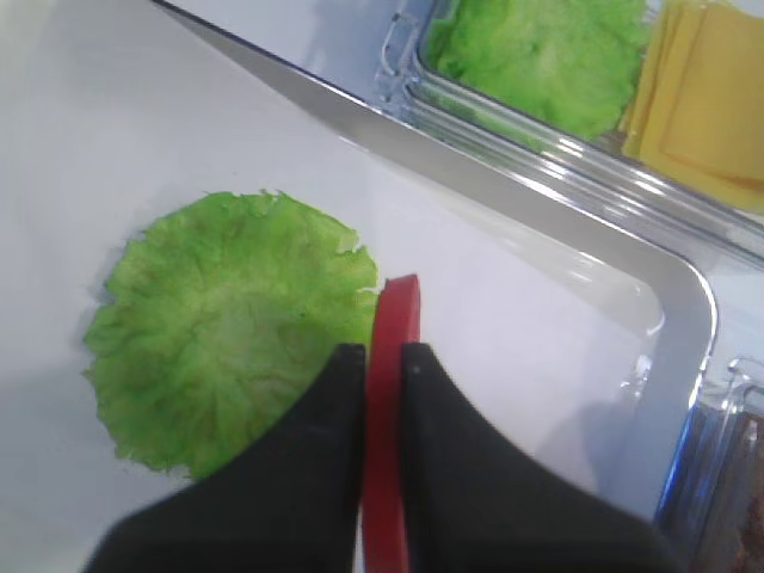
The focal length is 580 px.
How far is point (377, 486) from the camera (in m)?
0.123
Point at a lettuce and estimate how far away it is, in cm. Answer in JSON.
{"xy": [236, 293], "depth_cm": 23.6}
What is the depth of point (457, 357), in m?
0.266
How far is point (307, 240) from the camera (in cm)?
24.1
